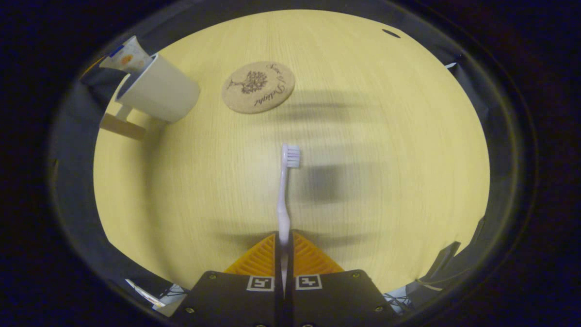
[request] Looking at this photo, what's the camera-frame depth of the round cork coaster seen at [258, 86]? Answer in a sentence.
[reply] The round cork coaster seen at [258, 86] sits about 19.4 centimetres away.
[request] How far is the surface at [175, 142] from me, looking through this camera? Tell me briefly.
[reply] Roughly 19.4 centimetres.
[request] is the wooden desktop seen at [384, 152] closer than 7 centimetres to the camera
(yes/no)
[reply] No.
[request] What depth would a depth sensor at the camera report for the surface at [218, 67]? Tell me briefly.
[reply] Around 21.1 centimetres.
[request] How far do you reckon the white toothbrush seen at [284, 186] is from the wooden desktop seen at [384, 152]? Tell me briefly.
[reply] Close to 13.2 centimetres.
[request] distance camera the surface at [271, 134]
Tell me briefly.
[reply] Roughly 18.5 centimetres from the viewpoint.
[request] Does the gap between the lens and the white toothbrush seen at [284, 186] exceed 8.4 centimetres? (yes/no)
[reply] Yes.
